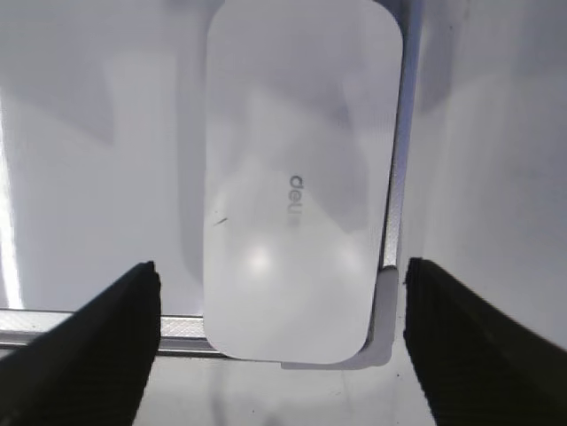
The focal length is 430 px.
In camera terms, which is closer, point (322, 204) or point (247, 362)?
point (322, 204)

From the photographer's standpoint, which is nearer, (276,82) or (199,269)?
(276,82)

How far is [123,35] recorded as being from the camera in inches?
6.57

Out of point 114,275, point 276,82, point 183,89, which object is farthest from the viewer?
point 114,275

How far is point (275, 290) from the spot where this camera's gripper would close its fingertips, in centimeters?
3.6

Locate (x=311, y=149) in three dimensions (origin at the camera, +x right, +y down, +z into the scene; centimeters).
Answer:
(0.8, -1.5, 14.2)

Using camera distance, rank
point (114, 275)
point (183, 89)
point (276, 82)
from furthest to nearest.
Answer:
point (114, 275)
point (183, 89)
point (276, 82)

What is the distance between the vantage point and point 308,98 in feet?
0.458

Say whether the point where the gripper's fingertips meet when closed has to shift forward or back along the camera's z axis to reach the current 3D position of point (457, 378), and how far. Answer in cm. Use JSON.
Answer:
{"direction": "back", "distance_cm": 3.0}

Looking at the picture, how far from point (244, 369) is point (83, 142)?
12.8 cm

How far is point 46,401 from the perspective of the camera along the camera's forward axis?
2.49 inches

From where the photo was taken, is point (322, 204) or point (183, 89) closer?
point (322, 204)

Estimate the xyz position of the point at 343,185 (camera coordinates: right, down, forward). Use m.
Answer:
(0.019, -0.004, 0.145)

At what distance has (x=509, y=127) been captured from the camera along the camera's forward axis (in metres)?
0.177

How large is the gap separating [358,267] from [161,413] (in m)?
0.139

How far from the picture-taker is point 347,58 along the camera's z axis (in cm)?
13.8

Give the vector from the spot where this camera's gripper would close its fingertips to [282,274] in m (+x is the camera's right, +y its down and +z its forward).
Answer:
(0.000, 0.002, 0.033)

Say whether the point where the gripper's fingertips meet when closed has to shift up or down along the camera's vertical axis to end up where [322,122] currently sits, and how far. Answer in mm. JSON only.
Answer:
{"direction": "up", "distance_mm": 50}

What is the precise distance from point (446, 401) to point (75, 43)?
0.561 feet

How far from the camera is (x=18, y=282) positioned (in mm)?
195

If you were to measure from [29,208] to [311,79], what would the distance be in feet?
0.435

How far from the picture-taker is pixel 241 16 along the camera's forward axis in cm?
13.7

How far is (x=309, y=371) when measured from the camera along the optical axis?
21.2 centimetres

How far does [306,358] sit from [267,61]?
0.109 metres

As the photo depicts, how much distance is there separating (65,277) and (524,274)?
0.669 feet

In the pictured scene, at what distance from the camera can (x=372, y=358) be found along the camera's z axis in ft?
0.615

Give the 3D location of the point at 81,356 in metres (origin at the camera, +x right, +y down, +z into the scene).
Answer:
(-0.035, 0.027, 0.075)
